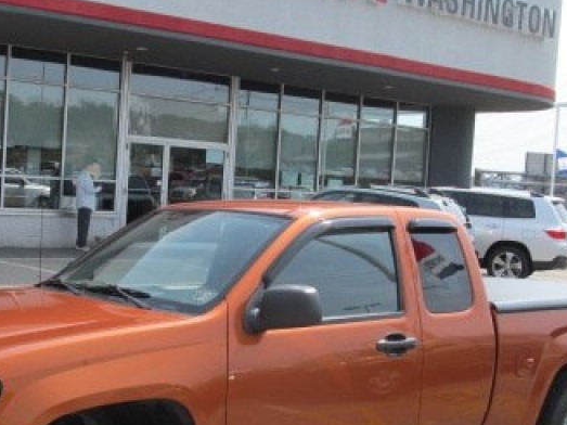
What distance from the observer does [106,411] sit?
12.5ft

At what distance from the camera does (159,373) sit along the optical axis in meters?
3.71

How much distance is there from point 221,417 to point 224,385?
0.45 ft

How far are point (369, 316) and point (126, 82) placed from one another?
598 inches

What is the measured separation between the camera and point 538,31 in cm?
2277

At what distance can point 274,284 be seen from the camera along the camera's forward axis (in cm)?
430

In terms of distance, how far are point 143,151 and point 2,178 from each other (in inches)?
128

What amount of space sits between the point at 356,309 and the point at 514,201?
15850mm

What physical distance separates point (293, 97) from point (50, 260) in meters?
8.54

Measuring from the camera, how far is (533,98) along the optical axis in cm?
2303

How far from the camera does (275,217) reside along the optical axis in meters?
4.62

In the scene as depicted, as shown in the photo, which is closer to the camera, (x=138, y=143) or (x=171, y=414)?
(x=171, y=414)

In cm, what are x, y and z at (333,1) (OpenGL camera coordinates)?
(98, 420, -1871)

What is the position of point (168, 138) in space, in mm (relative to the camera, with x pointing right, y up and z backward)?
(-2475, 1598, -19835)

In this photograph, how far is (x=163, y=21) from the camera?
16138 millimetres

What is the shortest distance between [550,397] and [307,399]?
2.07 meters

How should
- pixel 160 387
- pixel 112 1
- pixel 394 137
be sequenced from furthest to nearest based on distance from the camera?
pixel 394 137 → pixel 112 1 → pixel 160 387

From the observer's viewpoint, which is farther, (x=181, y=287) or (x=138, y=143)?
(x=138, y=143)

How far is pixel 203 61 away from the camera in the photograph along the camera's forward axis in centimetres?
1903

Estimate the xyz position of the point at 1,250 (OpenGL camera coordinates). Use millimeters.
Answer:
(-5252, -714, -16907)

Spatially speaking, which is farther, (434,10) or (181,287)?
(434,10)

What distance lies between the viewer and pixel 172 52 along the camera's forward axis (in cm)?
1812

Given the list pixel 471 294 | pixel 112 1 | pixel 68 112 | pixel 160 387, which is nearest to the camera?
pixel 160 387
